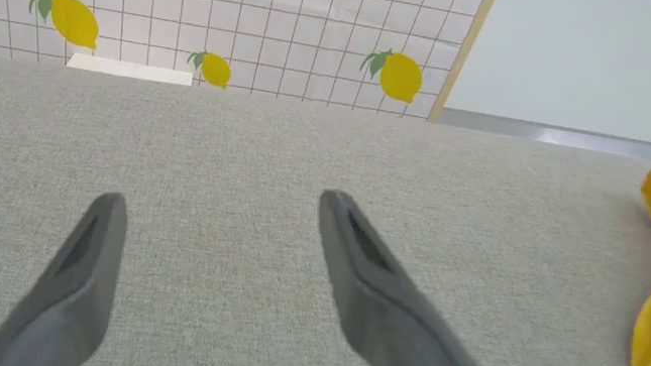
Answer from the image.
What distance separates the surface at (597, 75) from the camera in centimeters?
approximately 120.8 centimetres

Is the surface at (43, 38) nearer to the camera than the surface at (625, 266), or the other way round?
the surface at (625, 266)

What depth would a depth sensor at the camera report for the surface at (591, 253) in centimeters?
approximately 31.7 centimetres

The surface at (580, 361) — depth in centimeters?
approximately 24.1 centimetres

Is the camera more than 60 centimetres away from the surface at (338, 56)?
yes

